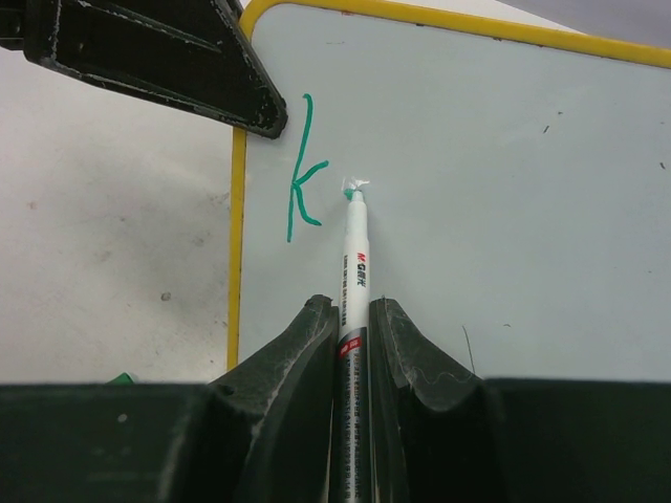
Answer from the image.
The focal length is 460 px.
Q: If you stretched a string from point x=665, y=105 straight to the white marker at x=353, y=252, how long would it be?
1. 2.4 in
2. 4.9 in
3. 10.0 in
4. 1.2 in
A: 2
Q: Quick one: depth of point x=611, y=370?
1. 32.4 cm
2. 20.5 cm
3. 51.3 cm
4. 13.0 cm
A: 2
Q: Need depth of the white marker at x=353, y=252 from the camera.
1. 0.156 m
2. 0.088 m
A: 1
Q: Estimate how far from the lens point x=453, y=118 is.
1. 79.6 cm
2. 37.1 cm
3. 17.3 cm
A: 3
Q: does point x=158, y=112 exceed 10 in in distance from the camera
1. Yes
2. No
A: 1
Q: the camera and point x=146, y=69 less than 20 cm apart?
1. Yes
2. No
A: 1
